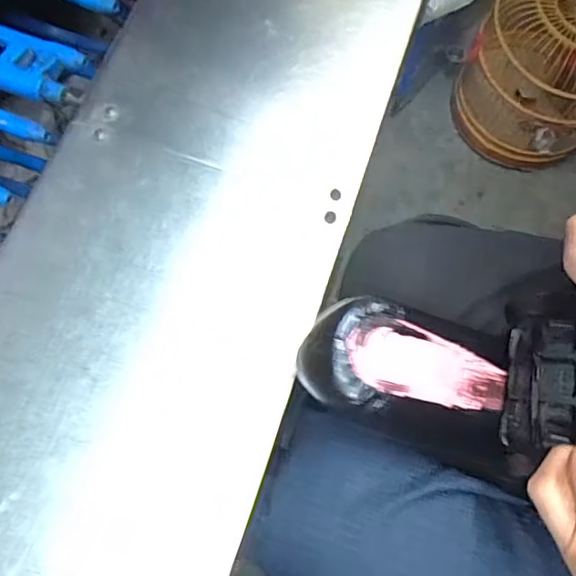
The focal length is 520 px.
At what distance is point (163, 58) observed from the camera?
44.0cm

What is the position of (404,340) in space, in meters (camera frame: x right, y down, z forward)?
(0.064, 0.029, 0.285)

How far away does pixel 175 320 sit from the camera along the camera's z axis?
382 millimetres

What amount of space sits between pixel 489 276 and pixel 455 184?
0.940 meters

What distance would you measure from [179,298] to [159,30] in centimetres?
23.6

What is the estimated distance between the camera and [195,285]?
38.8cm

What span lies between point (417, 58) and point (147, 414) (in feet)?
3.680

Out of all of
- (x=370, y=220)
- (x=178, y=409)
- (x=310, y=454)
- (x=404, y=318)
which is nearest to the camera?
(x=404, y=318)

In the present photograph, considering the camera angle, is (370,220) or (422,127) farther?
(422,127)

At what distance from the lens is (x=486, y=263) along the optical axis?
353 mm

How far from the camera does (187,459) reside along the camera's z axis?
359mm

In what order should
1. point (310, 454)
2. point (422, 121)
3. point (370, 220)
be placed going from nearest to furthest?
1. point (310, 454)
2. point (370, 220)
3. point (422, 121)

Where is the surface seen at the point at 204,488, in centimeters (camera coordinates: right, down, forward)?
(-5.3, 13.1, 35.0)

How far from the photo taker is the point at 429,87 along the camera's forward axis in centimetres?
123.7

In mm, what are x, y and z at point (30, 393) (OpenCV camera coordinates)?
(-171, 70, 367)

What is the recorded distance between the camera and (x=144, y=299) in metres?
0.383

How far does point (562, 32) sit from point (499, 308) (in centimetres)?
84.9

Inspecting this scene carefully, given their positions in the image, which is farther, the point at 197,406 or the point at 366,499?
the point at 197,406

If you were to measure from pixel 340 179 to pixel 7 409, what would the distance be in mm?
283

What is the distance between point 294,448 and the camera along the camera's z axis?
13.05 inches

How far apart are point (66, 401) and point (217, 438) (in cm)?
10.3

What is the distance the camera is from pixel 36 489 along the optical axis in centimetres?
35.4
